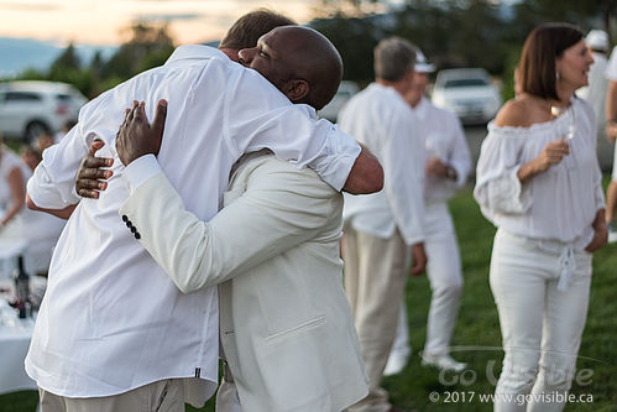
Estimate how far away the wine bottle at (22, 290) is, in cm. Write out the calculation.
Edges: (21, 255), (23, 318)
Physical span ~ 30.9 cm
Apparent span = sqrt((23 - 21)**2 + (318 - 255)**2) = 63 px
Focal length ~ 810 px
Depth = focal length * physical span / apparent span = 810 * 30.9 / 63 = 397.3 cm
